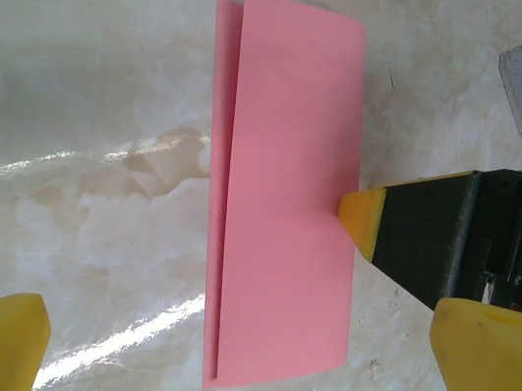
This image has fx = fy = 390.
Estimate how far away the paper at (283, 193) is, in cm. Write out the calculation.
Actual span ≈ 20.9 cm
Endpoints: (277, 378), (291, 1)
Span in pixels = √((291 − 277)² + (378 − 1)²) = 377 px
Depth = focal length × actual span / span in pixels = 390 × 20.9 / 377 = 21.6 cm
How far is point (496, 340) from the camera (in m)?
0.07
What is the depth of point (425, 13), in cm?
29.6
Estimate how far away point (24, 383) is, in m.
0.09
